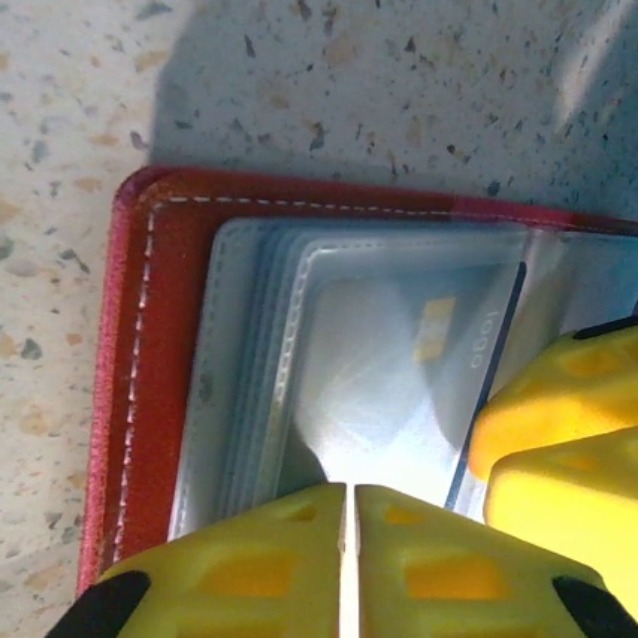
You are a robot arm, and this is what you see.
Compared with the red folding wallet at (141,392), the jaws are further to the right in the image.
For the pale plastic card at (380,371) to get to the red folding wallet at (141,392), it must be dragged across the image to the left.
